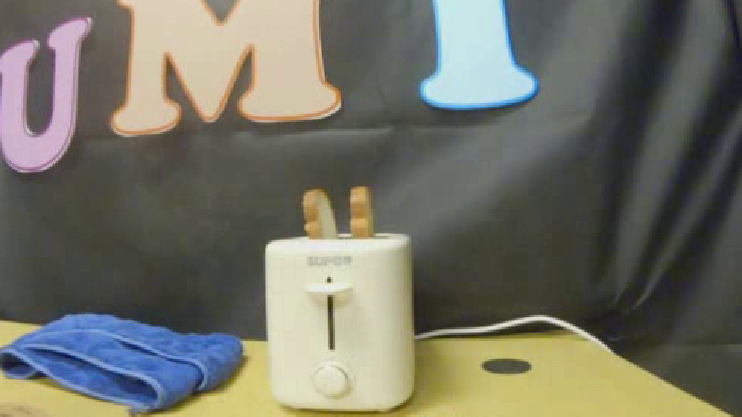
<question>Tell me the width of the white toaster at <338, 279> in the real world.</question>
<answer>It measures about 12.8 cm.</answer>
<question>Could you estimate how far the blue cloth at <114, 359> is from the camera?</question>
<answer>42.9 cm, roughly.</answer>
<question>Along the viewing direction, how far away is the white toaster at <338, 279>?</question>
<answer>It's about 40.6 cm away.</answer>
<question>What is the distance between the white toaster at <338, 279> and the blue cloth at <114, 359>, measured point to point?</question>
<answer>About 25.8 cm, straight-line.</answer>
